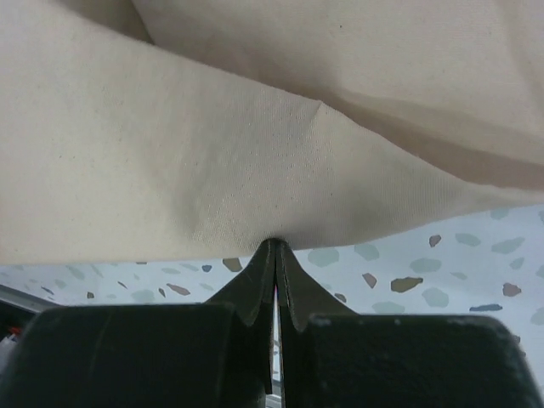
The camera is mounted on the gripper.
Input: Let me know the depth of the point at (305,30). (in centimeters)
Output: 12.2cm.
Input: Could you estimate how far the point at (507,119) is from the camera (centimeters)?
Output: 12.2cm.
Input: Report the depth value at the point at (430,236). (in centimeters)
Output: 16.8cm.
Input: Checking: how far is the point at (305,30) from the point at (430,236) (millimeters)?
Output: 113mm.
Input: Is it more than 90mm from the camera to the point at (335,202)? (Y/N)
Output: Y.
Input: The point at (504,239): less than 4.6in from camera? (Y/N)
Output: N.
